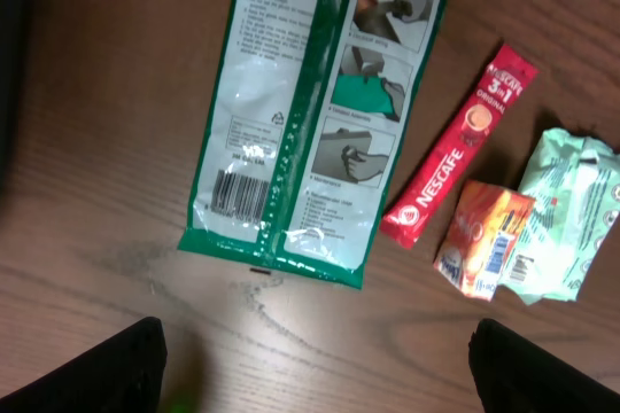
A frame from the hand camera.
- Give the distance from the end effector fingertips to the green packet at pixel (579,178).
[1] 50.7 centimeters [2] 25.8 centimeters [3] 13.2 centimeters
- [2] 25.8 centimeters
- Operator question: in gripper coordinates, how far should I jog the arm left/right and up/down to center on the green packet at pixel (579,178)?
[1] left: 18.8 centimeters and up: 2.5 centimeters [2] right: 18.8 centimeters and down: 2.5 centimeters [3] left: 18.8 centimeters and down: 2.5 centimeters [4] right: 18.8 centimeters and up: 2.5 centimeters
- [2] right: 18.8 centimeters and down: 2.5 centimeters
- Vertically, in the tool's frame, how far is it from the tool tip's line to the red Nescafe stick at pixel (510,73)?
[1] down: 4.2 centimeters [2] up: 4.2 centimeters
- [2] up: 4.2 centimeters
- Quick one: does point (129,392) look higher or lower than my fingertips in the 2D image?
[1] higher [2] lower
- [2] lower
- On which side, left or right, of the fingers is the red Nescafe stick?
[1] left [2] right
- [2] right
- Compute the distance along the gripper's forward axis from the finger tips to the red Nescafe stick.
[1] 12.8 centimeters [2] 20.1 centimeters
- [2] 20.1 centimeters
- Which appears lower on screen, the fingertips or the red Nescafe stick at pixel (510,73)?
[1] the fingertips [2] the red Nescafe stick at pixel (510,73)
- [1] the fingertips
